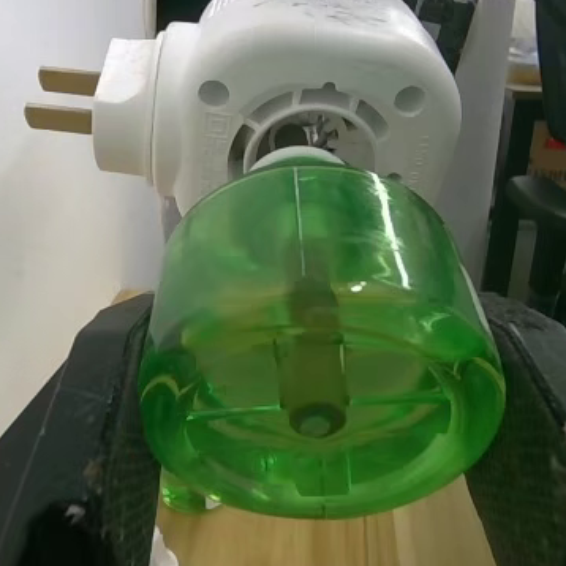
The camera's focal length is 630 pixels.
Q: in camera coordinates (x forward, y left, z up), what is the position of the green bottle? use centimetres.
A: [6.8, -0.8, -1.4]
